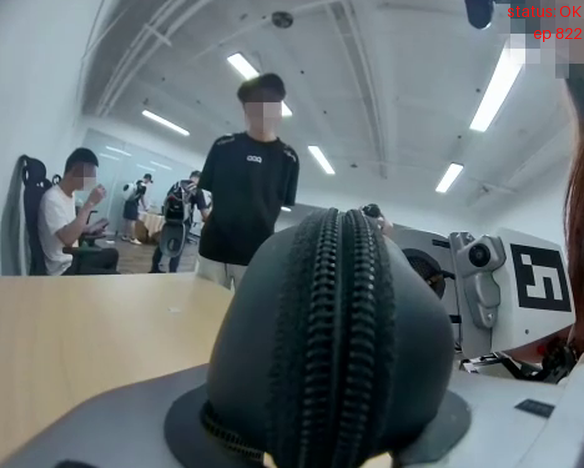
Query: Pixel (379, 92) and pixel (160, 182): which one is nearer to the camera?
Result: Pixel (379, 92).
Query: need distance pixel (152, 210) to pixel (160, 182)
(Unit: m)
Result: ~0.72 m.
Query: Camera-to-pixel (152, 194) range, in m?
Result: ~4.36 m.
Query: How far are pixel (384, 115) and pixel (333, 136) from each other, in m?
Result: ~1.20 m.
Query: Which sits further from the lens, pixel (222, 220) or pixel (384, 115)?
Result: Pixel (384, 115).
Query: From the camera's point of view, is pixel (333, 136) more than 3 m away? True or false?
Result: True.
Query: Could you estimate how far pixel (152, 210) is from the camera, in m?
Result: ~4.41 m.
